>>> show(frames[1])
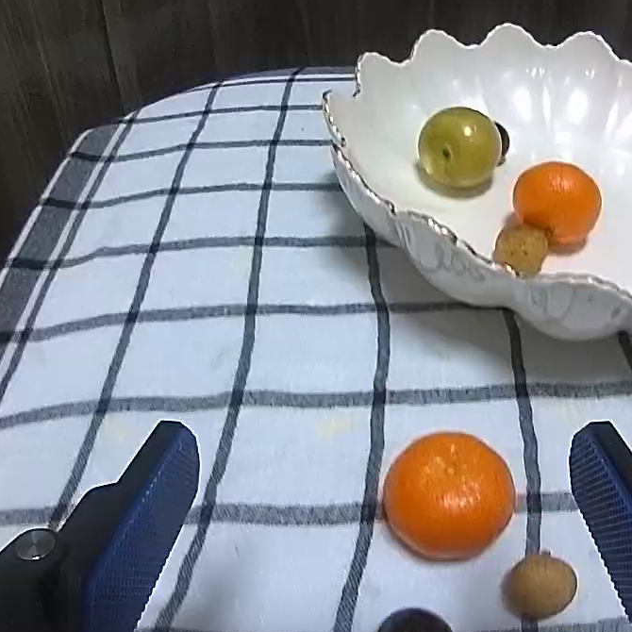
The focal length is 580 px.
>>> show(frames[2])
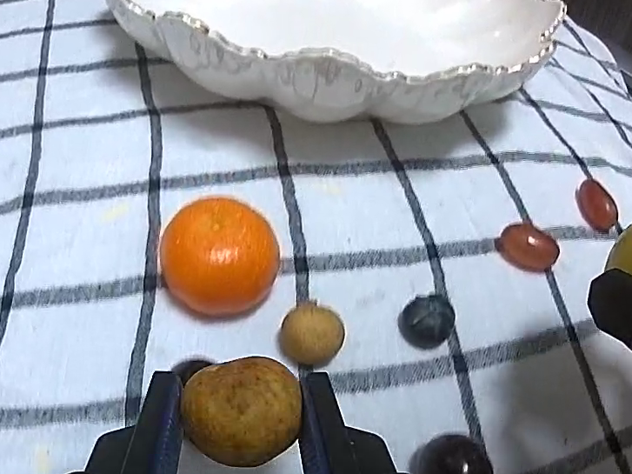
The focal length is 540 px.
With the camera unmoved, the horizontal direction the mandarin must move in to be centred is right.
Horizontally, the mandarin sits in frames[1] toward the right.
